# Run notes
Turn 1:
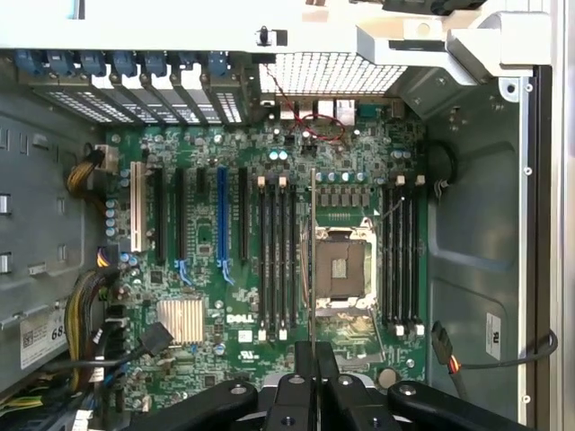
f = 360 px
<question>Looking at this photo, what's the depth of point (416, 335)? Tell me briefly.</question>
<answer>Roughly 351 mm.</answer>
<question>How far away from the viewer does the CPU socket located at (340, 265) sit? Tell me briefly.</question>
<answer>Approximately 362 mm.</answer>
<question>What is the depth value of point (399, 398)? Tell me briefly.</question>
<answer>97 mm from the camera.</answer>
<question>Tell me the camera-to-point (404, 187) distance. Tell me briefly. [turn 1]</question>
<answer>Maybe 352 mm.</answer>
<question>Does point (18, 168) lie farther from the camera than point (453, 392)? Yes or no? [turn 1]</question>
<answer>No.</answer>
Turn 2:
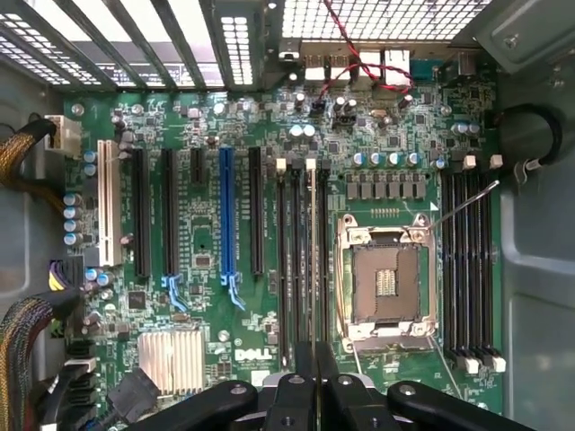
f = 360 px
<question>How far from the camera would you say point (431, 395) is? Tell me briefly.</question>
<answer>I'd estimate 98 mm.</answer>
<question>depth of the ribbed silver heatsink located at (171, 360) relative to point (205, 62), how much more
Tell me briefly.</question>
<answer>Around 36 mm, I think.</answer>
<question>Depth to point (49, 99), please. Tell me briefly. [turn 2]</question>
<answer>Somewhere near 246 mm.</answer>
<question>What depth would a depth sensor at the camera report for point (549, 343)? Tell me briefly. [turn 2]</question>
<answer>Around 231 mm.</answer>
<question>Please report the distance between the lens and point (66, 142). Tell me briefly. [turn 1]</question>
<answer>Point (66, 142) sits about 297 mm away.</answer>
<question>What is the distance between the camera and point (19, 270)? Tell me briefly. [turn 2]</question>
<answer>Estimated at 216 mm.</answer>
